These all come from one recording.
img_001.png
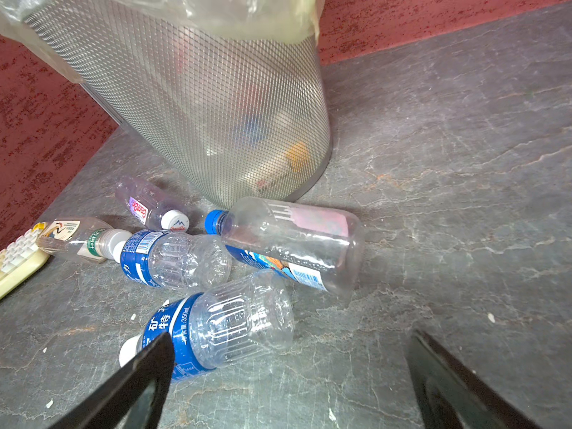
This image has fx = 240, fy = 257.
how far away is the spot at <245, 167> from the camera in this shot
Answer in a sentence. The depth is 262 mm.
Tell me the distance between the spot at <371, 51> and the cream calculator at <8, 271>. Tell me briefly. Straight line: 760 mm.
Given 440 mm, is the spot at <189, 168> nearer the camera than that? yes
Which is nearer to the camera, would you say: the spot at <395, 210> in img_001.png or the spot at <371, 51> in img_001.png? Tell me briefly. Going with the spot at <395, 210> in img_001.png.
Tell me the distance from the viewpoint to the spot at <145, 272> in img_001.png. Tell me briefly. Maybe 271 mm.
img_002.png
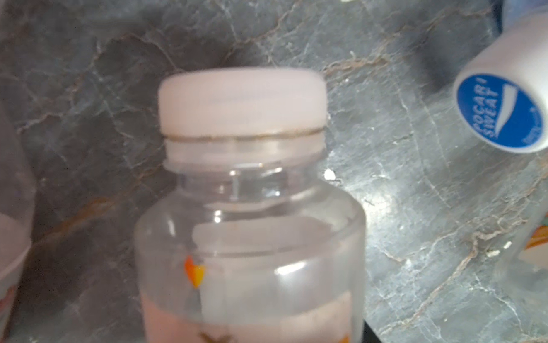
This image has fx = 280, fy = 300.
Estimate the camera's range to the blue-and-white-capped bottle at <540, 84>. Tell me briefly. Looks like 72 mm.
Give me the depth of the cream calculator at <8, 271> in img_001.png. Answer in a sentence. Its depth is about 432 mm.
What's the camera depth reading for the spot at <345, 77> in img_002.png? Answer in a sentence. I'd estimate 106 mm.
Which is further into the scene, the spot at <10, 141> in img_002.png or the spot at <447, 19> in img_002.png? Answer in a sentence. It would be the spot at <447, 19> in img_002.png.
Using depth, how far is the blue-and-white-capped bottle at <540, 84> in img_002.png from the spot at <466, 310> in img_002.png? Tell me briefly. Straight line: 109 mm.
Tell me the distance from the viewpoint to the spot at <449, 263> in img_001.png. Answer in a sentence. It's about 213 mm away.
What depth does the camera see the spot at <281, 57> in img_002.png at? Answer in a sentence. It's 101 mm away.
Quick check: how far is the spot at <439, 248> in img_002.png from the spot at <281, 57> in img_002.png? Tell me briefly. Roughly 104 mm.
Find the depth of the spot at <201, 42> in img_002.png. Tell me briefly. Looks like 94 mm.
